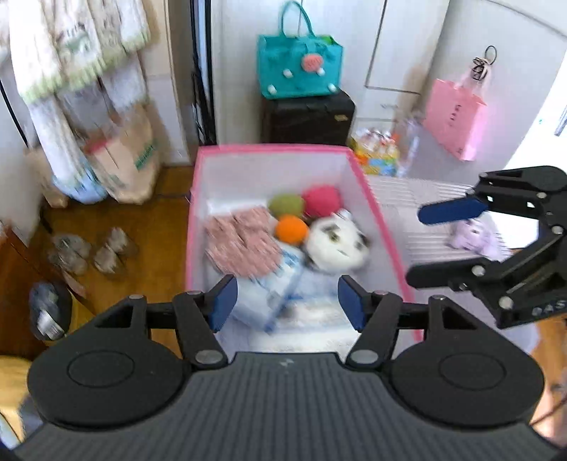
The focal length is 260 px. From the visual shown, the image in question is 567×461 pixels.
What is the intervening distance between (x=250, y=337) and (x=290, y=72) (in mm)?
818

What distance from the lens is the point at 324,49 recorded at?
2.463 feet

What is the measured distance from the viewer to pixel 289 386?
0.047m

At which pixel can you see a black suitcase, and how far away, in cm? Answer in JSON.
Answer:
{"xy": [308, 117], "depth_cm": 91.0}

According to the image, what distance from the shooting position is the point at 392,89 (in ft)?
3.633

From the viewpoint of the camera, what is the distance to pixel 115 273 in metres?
0.929

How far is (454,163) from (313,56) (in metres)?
0.764

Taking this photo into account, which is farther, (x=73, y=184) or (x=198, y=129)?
(x=198, y=129)

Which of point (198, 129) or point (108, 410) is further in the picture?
point (198, 129)

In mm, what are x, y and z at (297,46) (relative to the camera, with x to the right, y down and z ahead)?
(39, -559, 727)

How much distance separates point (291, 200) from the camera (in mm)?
373

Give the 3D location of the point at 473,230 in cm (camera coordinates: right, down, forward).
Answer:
(33.4, 2.0, 38.2)

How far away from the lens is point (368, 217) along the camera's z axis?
0.304 m

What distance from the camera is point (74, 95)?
80.1 cm

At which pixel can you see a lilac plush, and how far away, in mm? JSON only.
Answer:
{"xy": [473, 235], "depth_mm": 378}

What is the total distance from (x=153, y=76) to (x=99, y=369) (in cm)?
122.6

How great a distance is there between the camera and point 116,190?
3.021ft

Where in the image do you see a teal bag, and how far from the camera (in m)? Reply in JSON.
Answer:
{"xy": [299, 69], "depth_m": 0.797}

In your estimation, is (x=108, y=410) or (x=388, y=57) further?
(x=388, y=57)

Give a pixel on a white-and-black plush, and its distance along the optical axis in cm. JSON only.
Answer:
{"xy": [336, 244], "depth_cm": 29.3}

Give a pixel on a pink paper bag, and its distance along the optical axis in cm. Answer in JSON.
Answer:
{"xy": [455, 117], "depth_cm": 85.7}

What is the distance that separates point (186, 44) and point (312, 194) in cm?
107.5

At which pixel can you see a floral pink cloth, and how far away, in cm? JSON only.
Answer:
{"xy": [240, 241], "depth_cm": 31.1}
